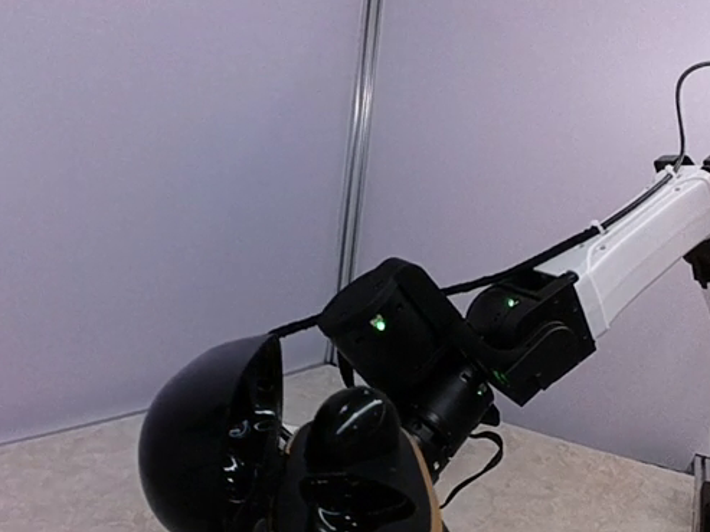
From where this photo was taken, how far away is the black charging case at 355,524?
approximately 0.065 m
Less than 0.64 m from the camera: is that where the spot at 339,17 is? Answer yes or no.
no
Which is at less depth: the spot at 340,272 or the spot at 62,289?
the spot at 62,289
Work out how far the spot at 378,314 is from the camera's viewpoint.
approximately 0.291 m
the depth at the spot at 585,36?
approximately 0.750 m
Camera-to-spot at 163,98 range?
approximately 0.661 m
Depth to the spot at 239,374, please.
approximately 0.085 m
